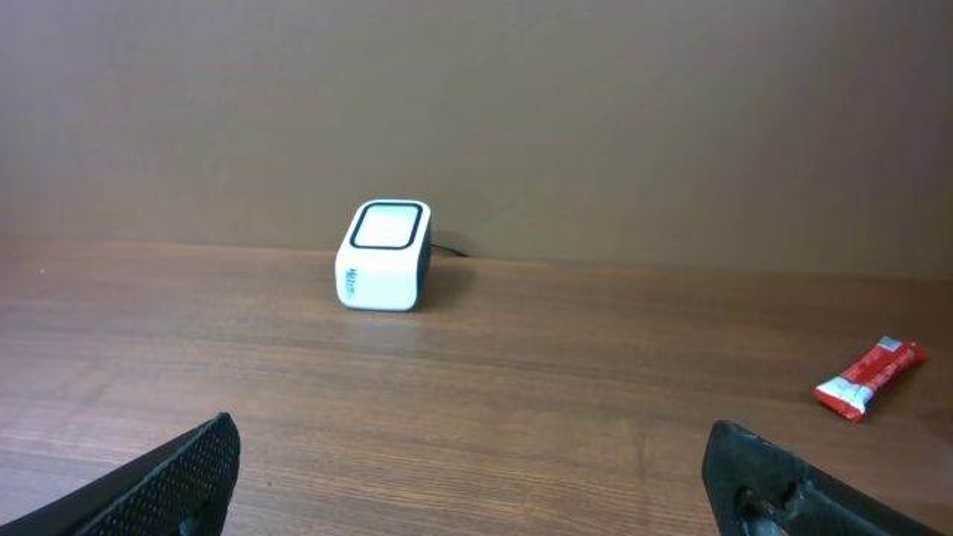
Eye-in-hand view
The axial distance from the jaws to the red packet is 0.227 meters.
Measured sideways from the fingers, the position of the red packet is 0.288 meters to the right.
